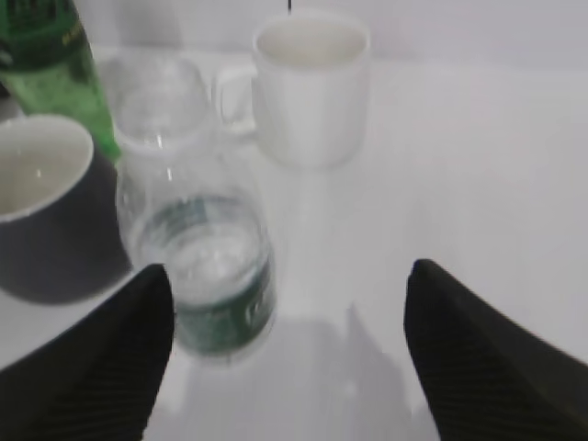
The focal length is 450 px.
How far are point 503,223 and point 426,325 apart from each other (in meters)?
0.18

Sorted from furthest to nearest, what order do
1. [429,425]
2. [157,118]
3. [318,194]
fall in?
1. [318,194]
2. [429,425]
3. [157,118]

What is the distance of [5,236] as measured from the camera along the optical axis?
0.638 ft

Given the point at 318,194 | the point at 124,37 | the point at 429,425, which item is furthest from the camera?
the point at 124,37

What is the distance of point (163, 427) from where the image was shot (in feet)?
0.66

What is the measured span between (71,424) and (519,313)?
21.5 cm

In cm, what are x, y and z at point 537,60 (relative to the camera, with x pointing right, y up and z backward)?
(20.7, 12.4, -39.1)

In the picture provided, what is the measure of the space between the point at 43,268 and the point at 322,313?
136mm

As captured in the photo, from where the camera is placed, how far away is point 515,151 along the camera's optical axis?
0.983ft

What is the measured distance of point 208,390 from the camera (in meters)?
0.21

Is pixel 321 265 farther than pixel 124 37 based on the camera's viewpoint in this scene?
No

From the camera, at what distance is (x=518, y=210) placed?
0.872 feet

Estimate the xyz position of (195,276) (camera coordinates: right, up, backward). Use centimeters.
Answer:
(-3.5, -2.5, -15.6)

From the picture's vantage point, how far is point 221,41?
1.427ft

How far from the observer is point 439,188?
280mm

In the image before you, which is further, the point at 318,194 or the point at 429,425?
the point at 318,194

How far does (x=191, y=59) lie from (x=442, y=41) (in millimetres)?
230

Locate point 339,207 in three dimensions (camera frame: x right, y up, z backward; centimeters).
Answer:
(2.6, -0.2, -27.4)

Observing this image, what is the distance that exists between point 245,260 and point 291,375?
8.0 cm

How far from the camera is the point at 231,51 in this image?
440 millimetres

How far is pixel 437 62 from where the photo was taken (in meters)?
0.37

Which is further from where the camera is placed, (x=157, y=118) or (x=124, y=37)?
(x=124, y=37)

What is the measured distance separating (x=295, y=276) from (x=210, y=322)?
0.08 meters
